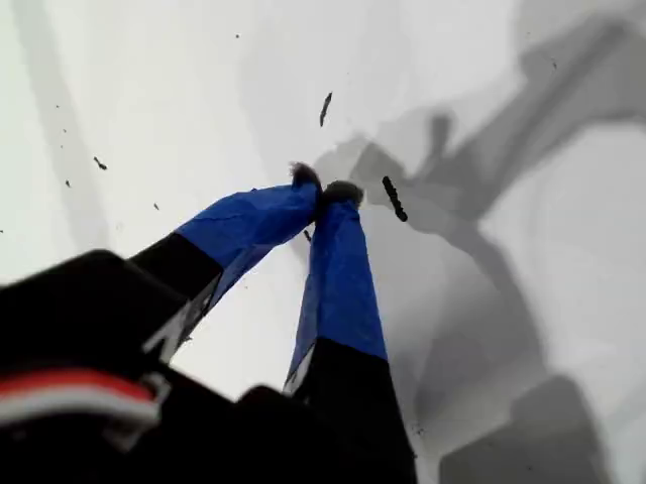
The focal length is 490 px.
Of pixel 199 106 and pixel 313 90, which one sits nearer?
pixel 313 90

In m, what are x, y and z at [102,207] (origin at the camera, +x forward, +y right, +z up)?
(0.285, -0.124, 0.020)

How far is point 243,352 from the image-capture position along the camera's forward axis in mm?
241

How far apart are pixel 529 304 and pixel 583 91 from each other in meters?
0.067

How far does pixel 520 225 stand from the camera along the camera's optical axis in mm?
158

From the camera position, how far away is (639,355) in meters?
0.148

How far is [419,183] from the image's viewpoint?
0.571 feet

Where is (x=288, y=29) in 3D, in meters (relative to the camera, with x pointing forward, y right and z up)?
(0.191, -0.012, 0.082)

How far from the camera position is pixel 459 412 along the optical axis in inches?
7.27

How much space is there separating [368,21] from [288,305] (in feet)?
0.389

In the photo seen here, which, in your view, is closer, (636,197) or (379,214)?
(636,197)

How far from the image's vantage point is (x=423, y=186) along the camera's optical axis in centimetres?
17.4

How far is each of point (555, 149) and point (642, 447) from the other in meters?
0.095

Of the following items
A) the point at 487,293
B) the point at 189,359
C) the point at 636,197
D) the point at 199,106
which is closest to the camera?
the point at 636,197

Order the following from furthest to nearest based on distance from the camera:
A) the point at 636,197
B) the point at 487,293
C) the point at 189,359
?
1. the point at 189,359
2. the point at 487,293
3. the point at 636,197

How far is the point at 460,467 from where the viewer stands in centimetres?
18.9

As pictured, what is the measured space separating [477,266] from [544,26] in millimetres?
76

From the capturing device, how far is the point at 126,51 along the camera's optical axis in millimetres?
246

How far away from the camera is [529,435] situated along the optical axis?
17.2cm

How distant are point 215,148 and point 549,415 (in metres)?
0.170

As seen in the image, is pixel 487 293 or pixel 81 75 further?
pixel 81 75

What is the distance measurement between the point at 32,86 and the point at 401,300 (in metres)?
0.260

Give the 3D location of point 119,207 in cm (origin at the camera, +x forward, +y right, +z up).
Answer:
(27.6, -11.1, 1.9)
